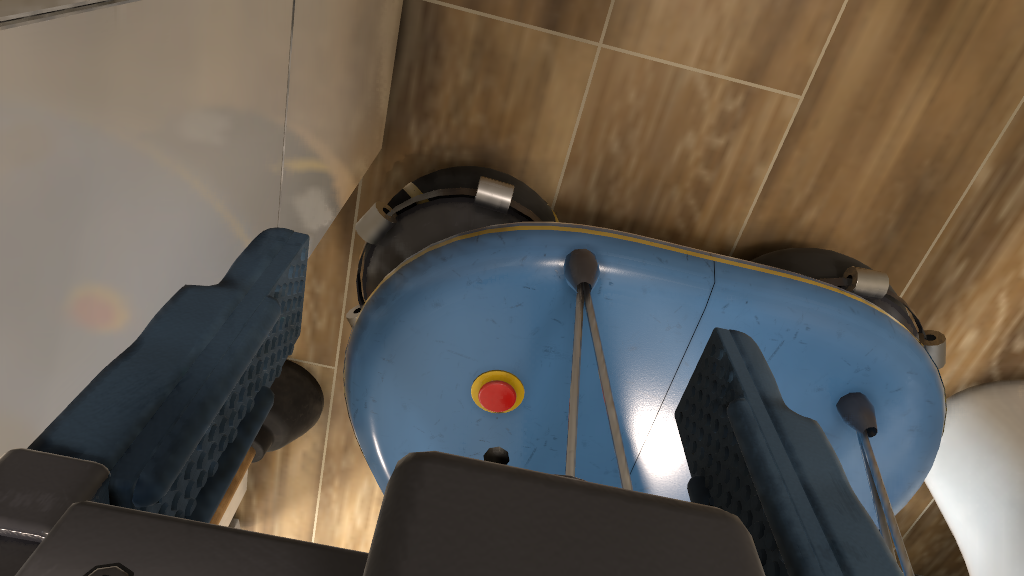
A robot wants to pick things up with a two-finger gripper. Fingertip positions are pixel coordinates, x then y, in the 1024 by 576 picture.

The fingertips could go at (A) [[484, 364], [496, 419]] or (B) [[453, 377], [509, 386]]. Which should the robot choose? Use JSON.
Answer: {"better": "A", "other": "finger_hits_object"}

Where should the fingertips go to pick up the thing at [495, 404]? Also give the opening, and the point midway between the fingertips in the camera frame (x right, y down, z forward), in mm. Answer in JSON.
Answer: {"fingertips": [[466, 389], [530, 394]], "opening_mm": 57, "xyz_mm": [-12, 92, 585]}

